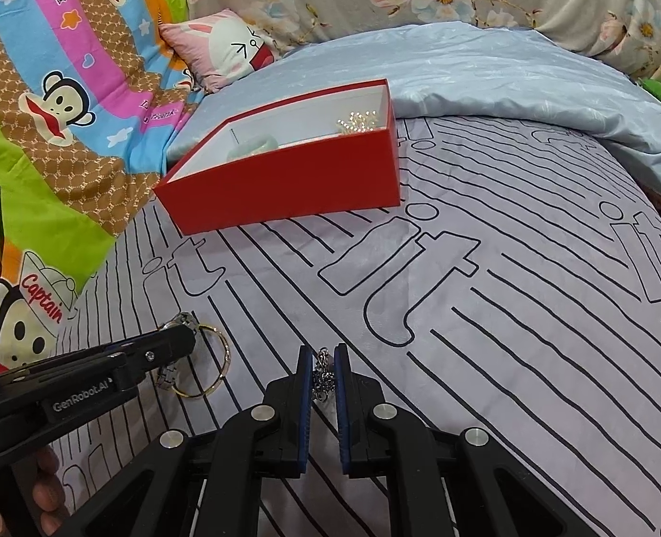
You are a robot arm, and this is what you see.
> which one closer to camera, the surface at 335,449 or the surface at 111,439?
The surface at 335,449, it seems.
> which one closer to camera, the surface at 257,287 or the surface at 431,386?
The surface at 431,386, it seems.
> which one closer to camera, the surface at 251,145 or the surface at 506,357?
The surface at 506,357, it seems.
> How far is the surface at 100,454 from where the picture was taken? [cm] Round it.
14 centimeters from the camera.
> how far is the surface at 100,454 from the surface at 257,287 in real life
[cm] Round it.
approx 19 centimeters
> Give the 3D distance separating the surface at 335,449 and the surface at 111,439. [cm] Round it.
I get 18 centimeters.
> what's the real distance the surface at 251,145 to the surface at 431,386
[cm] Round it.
It's about 38 centimeters.
